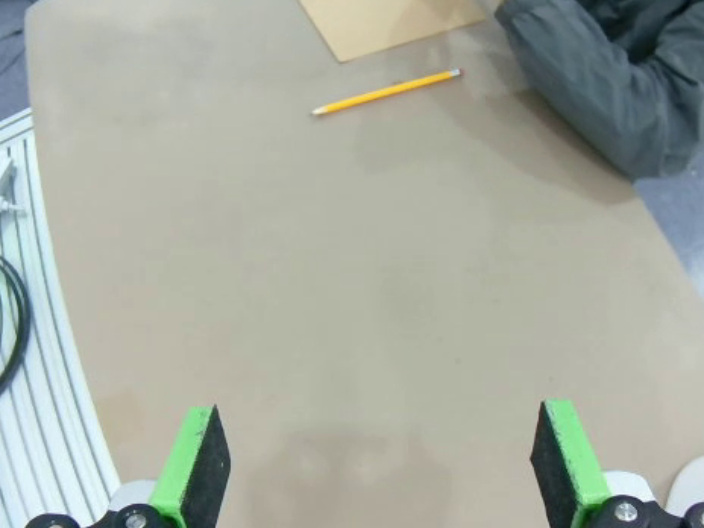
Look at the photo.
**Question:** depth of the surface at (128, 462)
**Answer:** 43 centimetres

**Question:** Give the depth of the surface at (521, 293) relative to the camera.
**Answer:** 50 centimetres

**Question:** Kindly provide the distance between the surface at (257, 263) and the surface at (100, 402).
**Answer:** 19 centimetres

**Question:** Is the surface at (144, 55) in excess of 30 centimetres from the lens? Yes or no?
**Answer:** Yes

